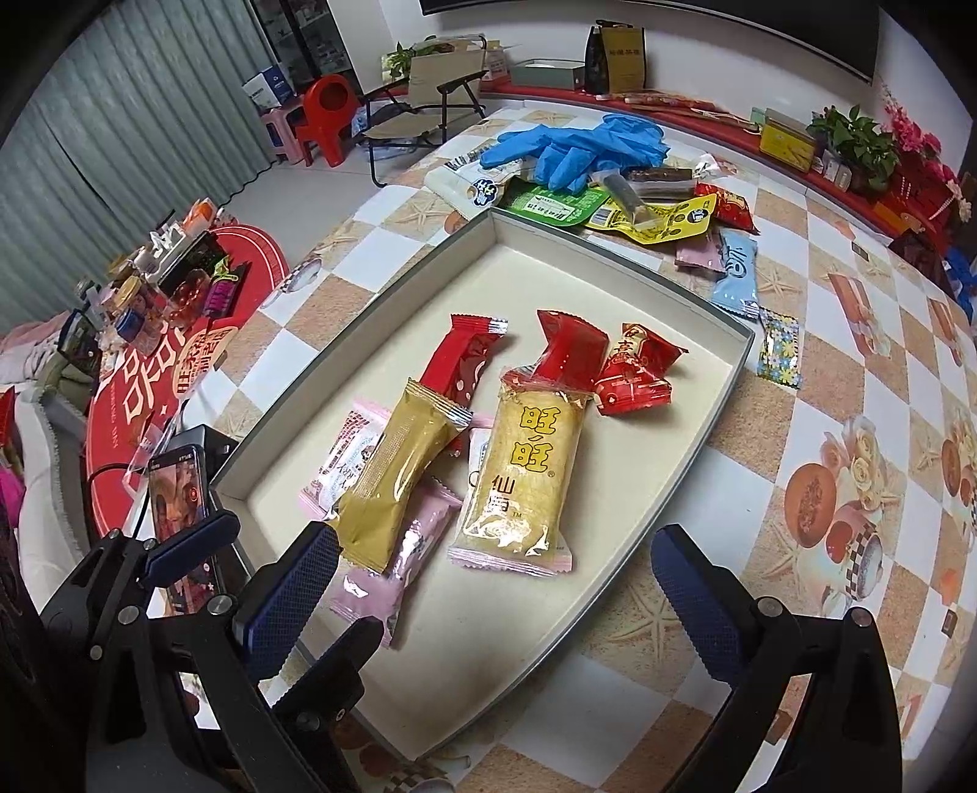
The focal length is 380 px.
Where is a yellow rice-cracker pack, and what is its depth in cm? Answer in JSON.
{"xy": [526, 476], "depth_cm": 16.6}
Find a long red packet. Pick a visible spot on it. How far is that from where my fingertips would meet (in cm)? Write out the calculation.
Where the fingertips would meet: at (496, 521), depth ≈ 12.9 cm
Long red packet: at (458, 366), depth ≈ 20.7 cm
Ahead = object depth - fingertip depth = 20.7 - 12.9 = 7.8 cm
Right of the fingertips ≈ -2.0 cm
Down from the fingertips ≈ -6.4 cm
Straight-line distance = √(ahead² + right² + down²) = √(7.8² + (-2.0)² + (-6.4)²) = 10.3 cm
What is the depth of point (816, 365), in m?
0.192
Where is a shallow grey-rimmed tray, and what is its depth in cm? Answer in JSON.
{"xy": [367, 318], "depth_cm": 23.1}
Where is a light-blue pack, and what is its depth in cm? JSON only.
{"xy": [736, 275], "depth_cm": 21.8}
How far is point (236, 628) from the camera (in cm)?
5.7
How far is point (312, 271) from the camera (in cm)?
30.3
